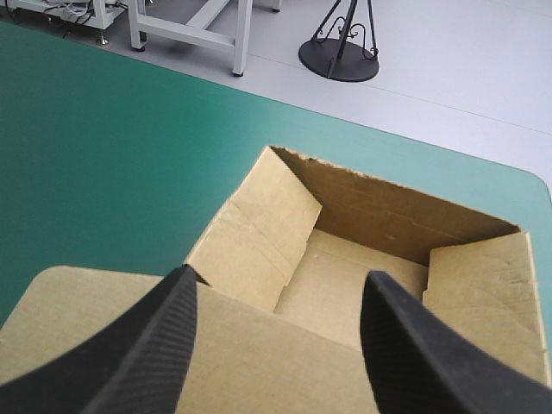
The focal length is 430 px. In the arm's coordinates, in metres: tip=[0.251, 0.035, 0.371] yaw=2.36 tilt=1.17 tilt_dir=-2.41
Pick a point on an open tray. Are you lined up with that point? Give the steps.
Open tray: at (361, 259)
Where the gripper would land if lowered straight down: below the image
Error right in the image ≈ 0.142 m
Error up in the image ≈ 0.241 m
Image right, in the arm's axes = (cos(yaw), sin(yaw)) = (cos(2.36), sin(2.36)) = (-0.710, 0.704)
Image up, in the arm's axes = (-sin(yaw), cos(yaw)) = (-0.704, -0.710)
Move = error right * image right + error up * image up = 0.142 * (-0.710, 0.704) + 0.241 * (-0.704, -0.710) = (-0.270, -0.071) m
Goal = tip + move = (0.251, 0.035) + (-0.270, -0.071) = (-0.019, -0.036) m
Length of the move = sqrt((-0.270)^2 + (-0.071)^2) = 0.279 m
Lined up (within 0.02 m)? 0.279 >= 0.02, so no
